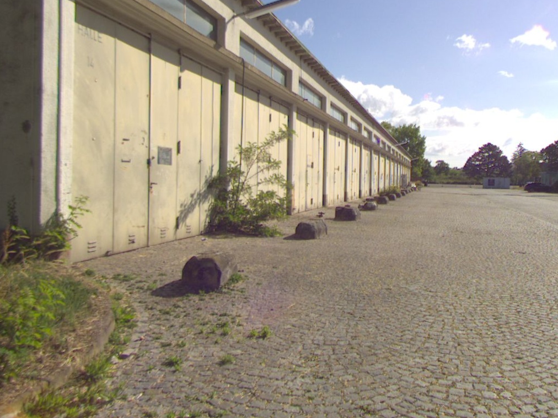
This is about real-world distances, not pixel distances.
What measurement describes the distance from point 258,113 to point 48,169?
887 centimetres

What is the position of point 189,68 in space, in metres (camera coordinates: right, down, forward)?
(-1.80, -2.75, 11.17)

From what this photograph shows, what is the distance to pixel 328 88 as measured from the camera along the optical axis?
24.2 metres

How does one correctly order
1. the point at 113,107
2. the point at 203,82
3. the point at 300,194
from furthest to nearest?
1. the point at 300,194
2. the point at 203,82
3. the point at 113,107

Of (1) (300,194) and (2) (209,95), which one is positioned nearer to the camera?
(2) (209,95)

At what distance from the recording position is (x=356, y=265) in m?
8.48

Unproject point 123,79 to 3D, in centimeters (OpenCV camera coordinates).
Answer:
(-247, -200, 892)

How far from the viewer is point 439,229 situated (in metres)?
15.2

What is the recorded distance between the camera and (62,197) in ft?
24.5

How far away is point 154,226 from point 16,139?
3.27 metres

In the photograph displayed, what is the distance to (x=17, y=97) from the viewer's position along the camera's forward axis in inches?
280

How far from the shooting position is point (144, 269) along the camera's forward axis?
7.69m

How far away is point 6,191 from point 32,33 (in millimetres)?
1934

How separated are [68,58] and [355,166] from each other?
2763 centimetres

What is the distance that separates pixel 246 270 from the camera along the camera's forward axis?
7.83m

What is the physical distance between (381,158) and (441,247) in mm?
39641

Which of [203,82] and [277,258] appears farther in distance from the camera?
[203,82]

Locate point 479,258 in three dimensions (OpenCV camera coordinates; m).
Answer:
(3.65, 0.87, 9.73)

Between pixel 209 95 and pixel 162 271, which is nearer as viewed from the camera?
pixel 162 271

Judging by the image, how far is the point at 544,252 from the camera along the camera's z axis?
11029mm

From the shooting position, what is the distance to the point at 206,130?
12.1 meters

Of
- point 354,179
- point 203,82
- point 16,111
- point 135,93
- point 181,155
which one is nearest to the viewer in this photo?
point 16,111

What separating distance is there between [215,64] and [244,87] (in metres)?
1.91
